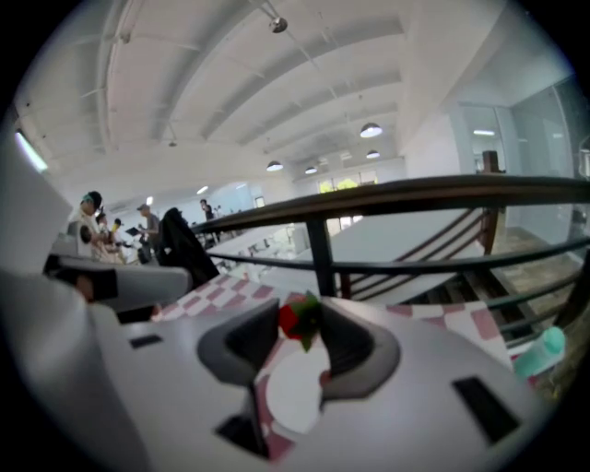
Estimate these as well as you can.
Checking the spot at (x=205, y=170) against the spot at (x=230, y=110), the farther from the camera turns out to be the spot at (x=205, y=170).
As the crow flies, the spot at (x=230, y=110) to the spot at (x=290, y=206) is 14 feet.
Of the spot at (x=309, y=212) and the spot at (x=408, y=241), nearest the camera position is the spot at (x=309, y=212).
Taking depth into account, the spot at (x=351, y=111) and the spot at (x=309, y=212) are 17 feet apart.
In this photo, of the spot at (x=290, y=206) and the spot at (x=351, y=111), the more distant one is the spot at (x=351, y=111).
Looking through the camera, the spot at (x=217, y=123) is about 10 feet away.
As the crow flies, the spot at (x=217, y=123) to the spot at (x=205, y=170) is 5 feet.
